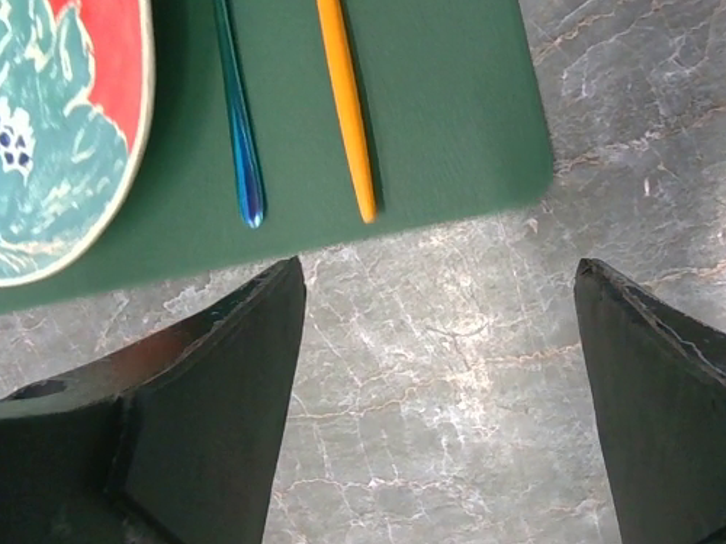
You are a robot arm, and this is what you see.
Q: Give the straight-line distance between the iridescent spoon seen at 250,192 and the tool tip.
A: approx. 12.7 cm
